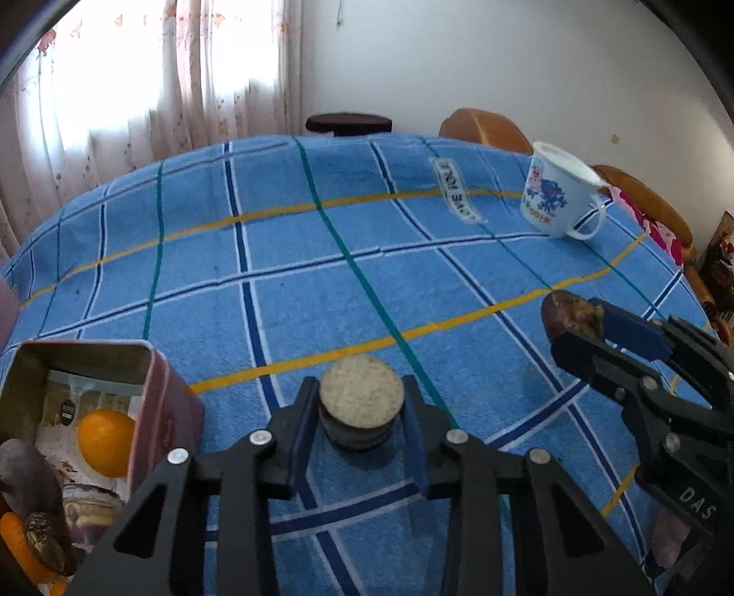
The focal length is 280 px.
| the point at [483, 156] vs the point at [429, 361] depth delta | 15.2 centimetres |
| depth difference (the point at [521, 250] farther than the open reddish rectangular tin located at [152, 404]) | 16.1 centimetres |
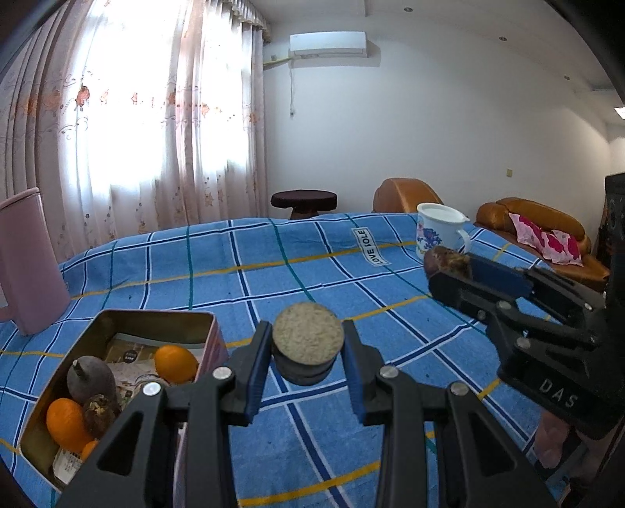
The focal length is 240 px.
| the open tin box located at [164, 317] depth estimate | 20.2 centimetres |
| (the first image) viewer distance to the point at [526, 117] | 158.6 centimetres |
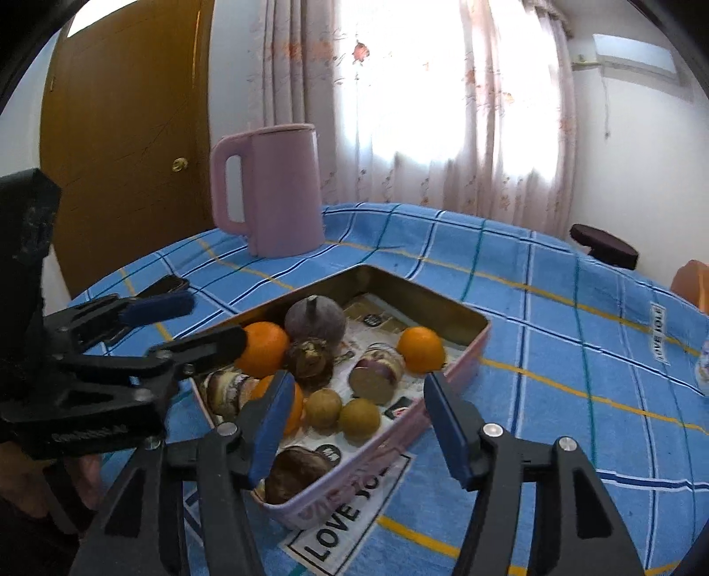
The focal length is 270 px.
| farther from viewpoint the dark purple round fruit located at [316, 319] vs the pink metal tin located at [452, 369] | the dark purple round fruit |
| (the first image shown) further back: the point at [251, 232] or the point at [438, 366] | the point at [251, 232] |
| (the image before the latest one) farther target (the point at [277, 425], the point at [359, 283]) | the point at [359, 283] |
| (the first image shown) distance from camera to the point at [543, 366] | 14.7 centimetres |
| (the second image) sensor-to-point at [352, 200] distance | 245.4 centimetres |
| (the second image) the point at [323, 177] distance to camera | 241.8 centimetres |
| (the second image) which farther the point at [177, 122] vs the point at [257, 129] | the point at [257, 129] |
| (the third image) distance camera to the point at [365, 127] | 92.4 centimetres |
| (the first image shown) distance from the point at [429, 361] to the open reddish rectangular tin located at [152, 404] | 13.7 centimetres |
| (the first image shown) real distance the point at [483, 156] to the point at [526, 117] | 227.8 centimetres |
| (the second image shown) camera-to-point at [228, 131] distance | 172.5 centimetres |
